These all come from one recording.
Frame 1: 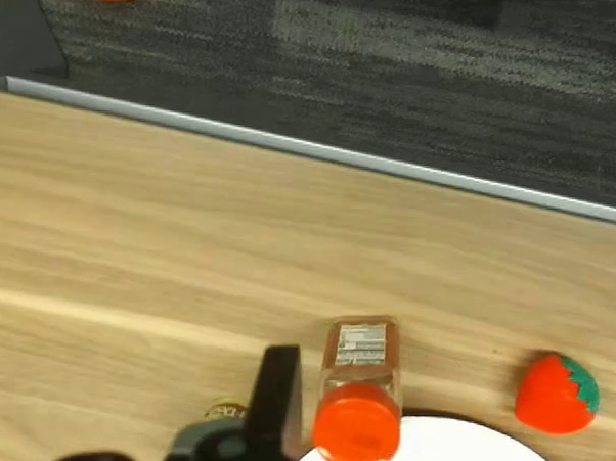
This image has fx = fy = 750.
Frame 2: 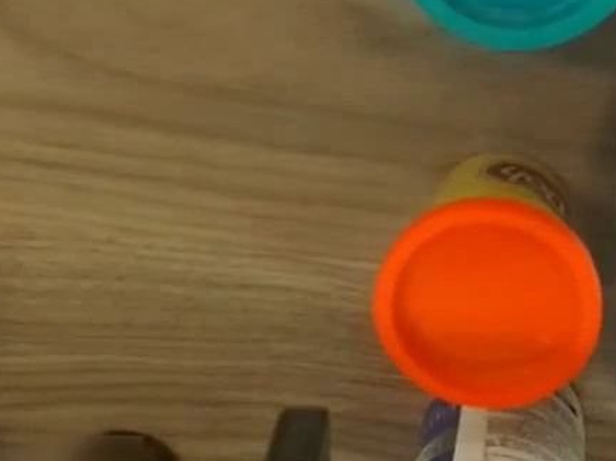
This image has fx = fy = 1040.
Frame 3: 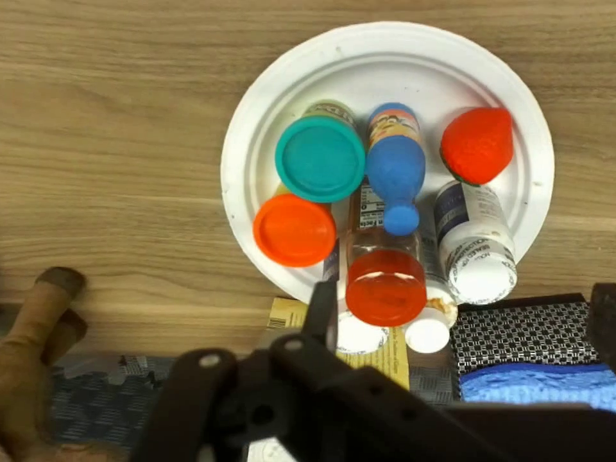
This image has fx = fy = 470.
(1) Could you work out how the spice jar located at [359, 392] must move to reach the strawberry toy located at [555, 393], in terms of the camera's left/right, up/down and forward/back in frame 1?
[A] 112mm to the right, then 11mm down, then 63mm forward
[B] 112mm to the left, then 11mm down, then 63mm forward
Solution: [A] 112mm to the right, then 11mm down, then 63mm forward
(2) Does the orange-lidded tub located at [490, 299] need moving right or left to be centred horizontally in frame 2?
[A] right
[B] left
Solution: [B] left
